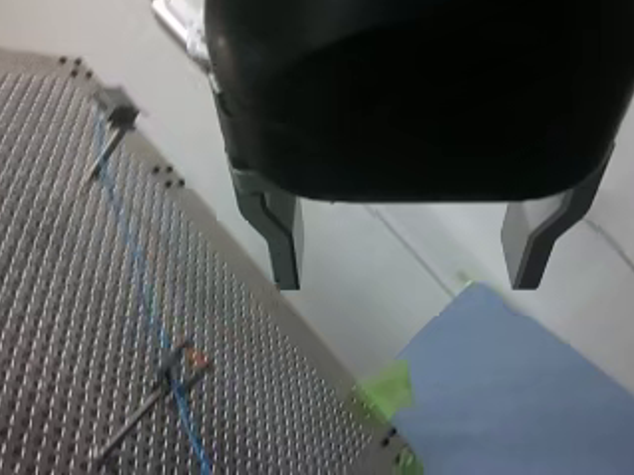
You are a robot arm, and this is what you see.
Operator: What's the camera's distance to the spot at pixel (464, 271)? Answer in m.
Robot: 1.30 m
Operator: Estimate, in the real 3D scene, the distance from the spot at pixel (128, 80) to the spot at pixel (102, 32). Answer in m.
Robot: 0.14 m
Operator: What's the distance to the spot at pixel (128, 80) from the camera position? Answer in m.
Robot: 1.57 m
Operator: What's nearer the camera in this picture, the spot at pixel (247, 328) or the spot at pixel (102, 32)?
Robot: the spot at pixel (247, 328)
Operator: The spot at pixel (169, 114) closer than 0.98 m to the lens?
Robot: no
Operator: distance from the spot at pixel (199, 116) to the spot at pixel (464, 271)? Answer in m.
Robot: 0.72 m
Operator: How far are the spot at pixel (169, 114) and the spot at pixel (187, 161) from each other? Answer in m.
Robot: 0.12 m
